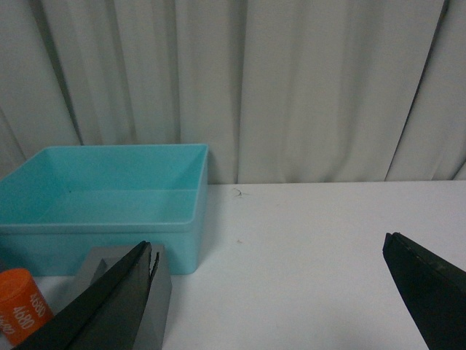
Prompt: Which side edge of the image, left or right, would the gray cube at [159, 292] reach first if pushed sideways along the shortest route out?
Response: left

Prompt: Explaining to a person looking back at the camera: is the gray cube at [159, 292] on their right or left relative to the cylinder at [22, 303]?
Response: left

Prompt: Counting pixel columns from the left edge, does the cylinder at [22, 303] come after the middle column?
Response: no

